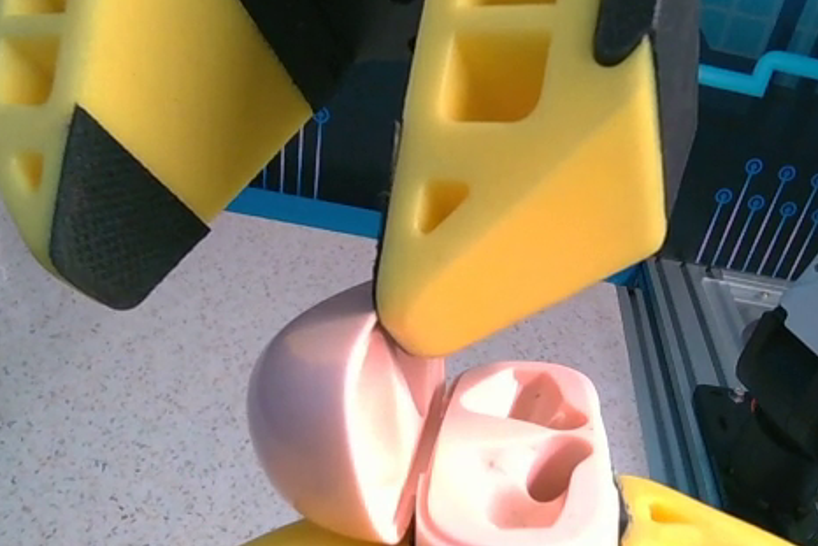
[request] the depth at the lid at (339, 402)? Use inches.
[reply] 2.4 inches
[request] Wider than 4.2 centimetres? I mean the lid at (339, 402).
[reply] no
